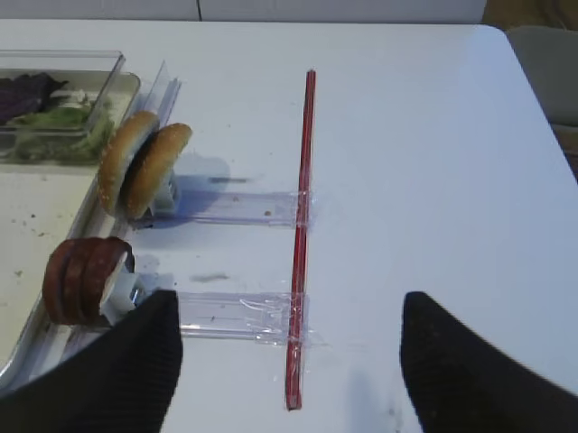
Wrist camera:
From this vantage point, how far off is pixel (491,289)? Answer in centimeters.

around 36.4 cm

From this vantage point, how far off is pixel (518,407)? Answer in centimeters.

around 6.8 cm

From this vantage point, how far off is pixel (187,317)? Answer in centimeters.

around 10.9 cm

